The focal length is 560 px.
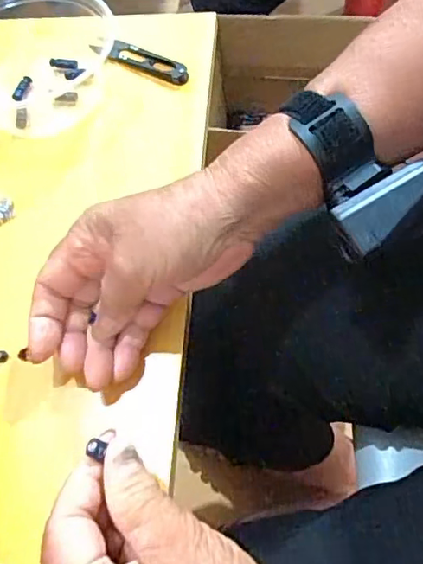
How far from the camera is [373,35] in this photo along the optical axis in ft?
0.95

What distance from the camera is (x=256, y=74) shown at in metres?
0.91

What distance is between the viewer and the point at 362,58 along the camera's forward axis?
28.7cm

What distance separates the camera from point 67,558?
25.3 centimetres

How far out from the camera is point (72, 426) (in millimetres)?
349

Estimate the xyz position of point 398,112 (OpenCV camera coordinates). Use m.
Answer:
(0.104, -0.095, 0.288)

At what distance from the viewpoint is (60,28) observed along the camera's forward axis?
0.47m

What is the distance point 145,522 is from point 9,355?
5.77 inches

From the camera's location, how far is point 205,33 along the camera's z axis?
460 millimetres

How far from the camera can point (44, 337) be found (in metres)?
0.33

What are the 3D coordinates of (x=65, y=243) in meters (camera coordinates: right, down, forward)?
(-0.080, -0.025, 0.319)

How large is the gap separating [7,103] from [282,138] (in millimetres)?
270

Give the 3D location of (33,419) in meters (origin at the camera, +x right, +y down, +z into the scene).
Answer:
(-0.099, 0.072, 0.346)

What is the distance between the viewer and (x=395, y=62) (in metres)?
0.28
